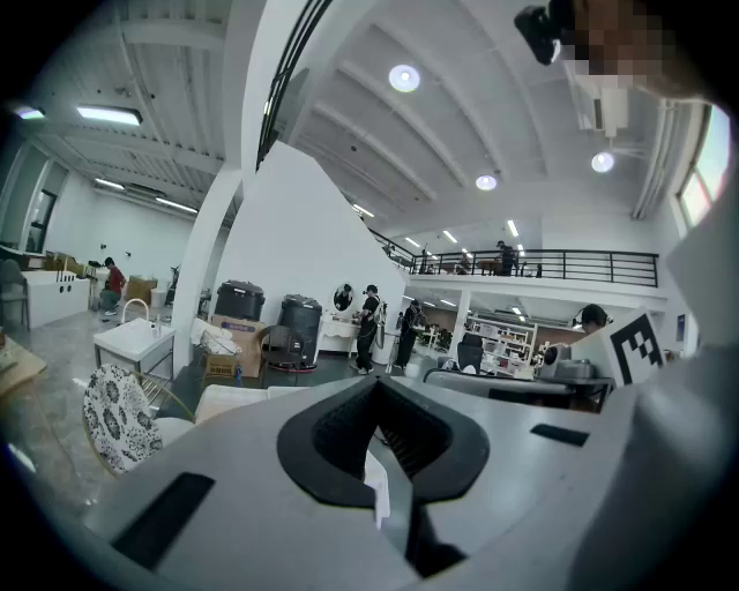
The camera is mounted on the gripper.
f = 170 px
depth reading for the spot at pixel (447,170):
15.7 feet
the spot at pixel (448,248) depth value:
27.8 feet
distance camera to the spot at pixel (345,248):
10.8 feet
the spot at pixel (345,248) to the spot at pixel (383,366) dist:
8.1 feet
true distance the spot at pixel (448,248) to the spot at pixel (281,149):
27.2 feet
camera depth of the spot at pixel (413,215):
22.9 feet
the spot at pixel (349,350)–the spot at pixel (413,215) distance:
20.3 feet
